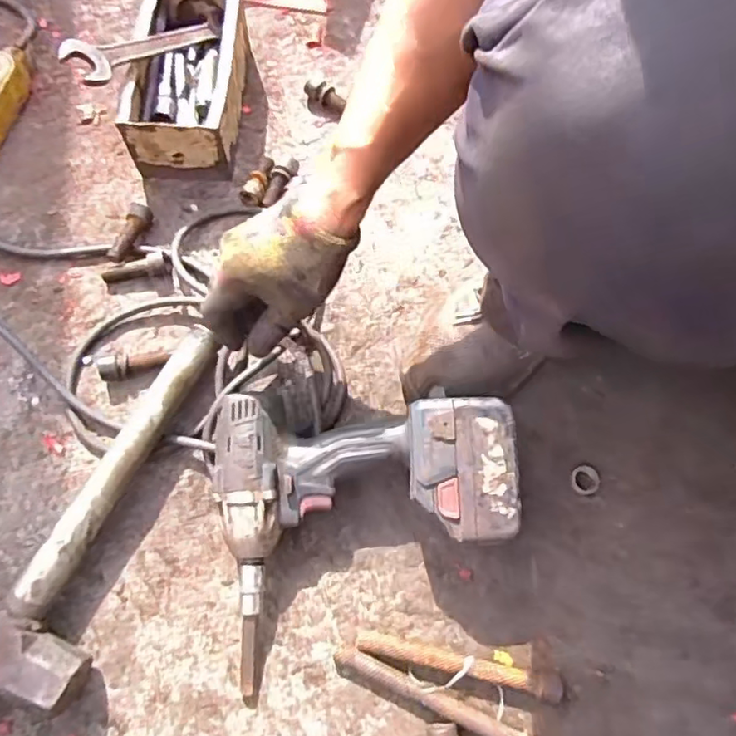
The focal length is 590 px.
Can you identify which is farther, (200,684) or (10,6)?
(10,6)

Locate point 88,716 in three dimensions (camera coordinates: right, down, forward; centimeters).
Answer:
(-21.9, 27.3, 46.2)

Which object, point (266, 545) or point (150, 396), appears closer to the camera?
point (266, 545)

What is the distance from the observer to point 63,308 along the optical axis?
1.931 ft

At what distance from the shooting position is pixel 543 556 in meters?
0.520

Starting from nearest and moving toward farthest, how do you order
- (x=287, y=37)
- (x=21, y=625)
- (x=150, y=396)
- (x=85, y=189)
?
1. (x=21, y=625)
2. (x=150, y=396)
3. (x=85, y=189)
4. (x=287, y=37)

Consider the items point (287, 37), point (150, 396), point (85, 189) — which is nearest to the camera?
point (150, 396)

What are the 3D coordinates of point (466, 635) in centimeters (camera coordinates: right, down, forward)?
(8.3, 22.6, 49.8)

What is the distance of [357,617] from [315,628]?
0.036 metres

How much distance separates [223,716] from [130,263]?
417 millimetres

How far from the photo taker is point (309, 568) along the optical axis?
20.10 inches

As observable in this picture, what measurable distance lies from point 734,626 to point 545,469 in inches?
7.86

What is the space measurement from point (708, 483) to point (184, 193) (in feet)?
1.991

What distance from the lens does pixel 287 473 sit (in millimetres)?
482

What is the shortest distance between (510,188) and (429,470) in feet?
0.984

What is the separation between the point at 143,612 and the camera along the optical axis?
49.4 cm

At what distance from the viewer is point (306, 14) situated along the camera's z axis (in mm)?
742

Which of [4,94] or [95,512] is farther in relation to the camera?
[4,94]

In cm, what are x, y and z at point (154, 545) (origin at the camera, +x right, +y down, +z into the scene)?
(-18.6, 15.5, 51.5)

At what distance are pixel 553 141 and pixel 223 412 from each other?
37.2 cm

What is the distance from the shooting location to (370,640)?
1.600ft

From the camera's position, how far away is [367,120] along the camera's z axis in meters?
0.432

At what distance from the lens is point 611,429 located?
57.1 cm
